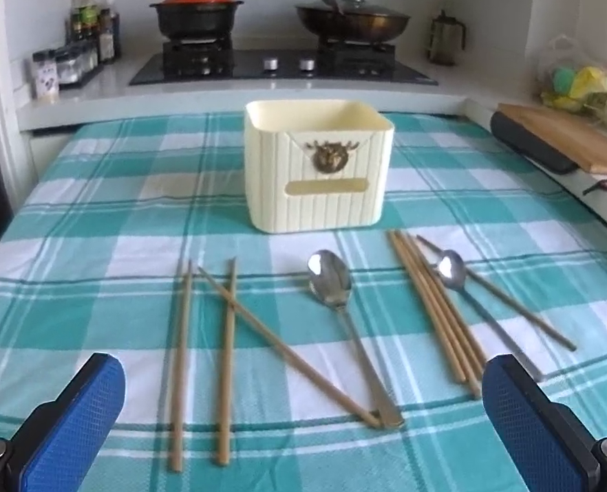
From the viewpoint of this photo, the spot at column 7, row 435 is 23.8 centimeters away.
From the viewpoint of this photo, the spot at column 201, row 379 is 31.1 centimeters away.
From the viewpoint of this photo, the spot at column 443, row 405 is 29.9 centimeters away.
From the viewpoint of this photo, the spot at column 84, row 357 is 31.5 centimeters away.
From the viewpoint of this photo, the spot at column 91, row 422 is 8.8 centimeters away.
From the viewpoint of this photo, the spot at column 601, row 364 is 32.6 centimeters away.
